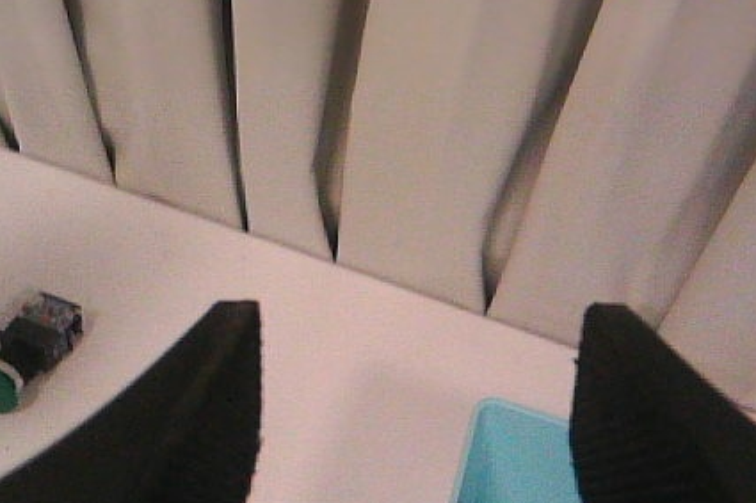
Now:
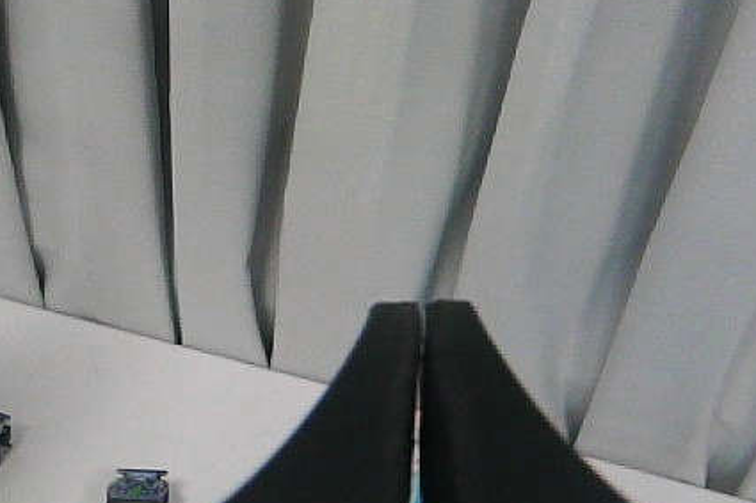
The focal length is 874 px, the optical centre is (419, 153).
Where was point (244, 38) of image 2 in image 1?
out of view
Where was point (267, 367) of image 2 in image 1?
[332, 261]
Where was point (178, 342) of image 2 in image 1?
[245, 229]
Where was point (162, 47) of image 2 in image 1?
out of view
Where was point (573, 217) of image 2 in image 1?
[663, 148]
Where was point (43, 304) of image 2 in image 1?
[113, 182]
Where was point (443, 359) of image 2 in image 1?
on the gripper
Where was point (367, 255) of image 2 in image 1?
[436, 168]
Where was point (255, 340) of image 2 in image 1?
[320, 234]
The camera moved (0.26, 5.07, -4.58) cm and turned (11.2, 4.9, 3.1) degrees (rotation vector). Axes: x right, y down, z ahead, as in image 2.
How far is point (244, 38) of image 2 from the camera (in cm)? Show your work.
In image 1: out of view, so can't triangulate
Estimated depth ≈ 54.5 cm
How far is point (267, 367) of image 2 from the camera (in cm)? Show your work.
In image 1: (332, 261)
Lens distortion: small
Without the rotation = (332, 261) rotated by (-11.2, -4.9, -3.1) degrees = (261, 451)
Parallax in y = 451 - 367 = 84 px
Pixels from centre = 451 - 153 = 298 px
Depth = (focal length × move down - pixels from centre × move ahead) / parallax = (874 × 5.07 - 298 × (-4.58)) / 84 = (4431.18 - (-1364.84)) / 84 = 5796.02 / 84 = 69.0 cm
